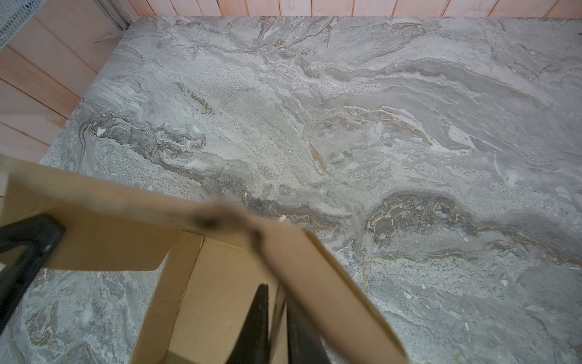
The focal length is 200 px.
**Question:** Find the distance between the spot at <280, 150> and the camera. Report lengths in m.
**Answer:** Maybe 0.306 m.

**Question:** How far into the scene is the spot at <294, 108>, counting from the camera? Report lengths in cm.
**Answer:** 32.9 cm.

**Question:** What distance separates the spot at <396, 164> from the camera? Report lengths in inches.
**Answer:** Depth: 10.6 in.

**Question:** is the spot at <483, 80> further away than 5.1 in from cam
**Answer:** yes

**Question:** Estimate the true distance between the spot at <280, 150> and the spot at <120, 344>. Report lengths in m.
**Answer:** roughly 0.308 m

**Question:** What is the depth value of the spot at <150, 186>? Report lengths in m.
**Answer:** Estimated at 0.325 m.

